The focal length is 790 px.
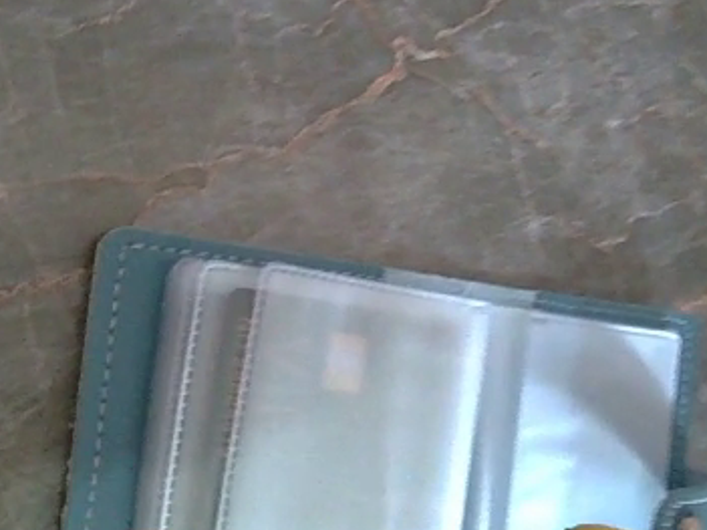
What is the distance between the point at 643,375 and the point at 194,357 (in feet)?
0.386

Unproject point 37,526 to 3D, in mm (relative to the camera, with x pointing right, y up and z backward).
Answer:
(-55, -45, -135)

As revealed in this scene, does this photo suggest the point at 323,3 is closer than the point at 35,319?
No

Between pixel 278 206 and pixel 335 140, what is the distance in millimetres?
20

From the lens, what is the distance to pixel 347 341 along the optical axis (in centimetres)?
15.3

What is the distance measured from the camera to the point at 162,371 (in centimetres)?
14.3

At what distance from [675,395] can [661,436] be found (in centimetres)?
1.2

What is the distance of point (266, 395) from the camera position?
14.4 cm

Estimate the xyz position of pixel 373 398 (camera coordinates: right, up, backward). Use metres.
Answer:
(0.004, -0.026, -0.156)

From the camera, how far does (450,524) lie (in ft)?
0.544

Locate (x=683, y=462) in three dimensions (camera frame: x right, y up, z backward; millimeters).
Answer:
(90, -54, -214)

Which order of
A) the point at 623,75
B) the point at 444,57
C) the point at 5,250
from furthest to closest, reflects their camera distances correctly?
the point at 623,75 > the point at 444,57 > the point at 5,250

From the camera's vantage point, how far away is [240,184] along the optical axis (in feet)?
0.511

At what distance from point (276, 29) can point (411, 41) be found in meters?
0.033

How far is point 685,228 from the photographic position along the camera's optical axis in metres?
0.223

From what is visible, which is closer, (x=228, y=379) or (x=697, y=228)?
(x=228, y=379)

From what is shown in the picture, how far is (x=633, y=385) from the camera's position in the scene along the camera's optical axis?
199 mm

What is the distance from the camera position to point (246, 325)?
148 millimetres

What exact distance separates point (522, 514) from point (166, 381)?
3.48 inches

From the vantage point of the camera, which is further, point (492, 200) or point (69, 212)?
point (492, 200)

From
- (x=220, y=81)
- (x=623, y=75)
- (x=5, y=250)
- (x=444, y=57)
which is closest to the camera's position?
(x=5, y=250)

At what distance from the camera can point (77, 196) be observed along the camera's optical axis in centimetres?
14.0
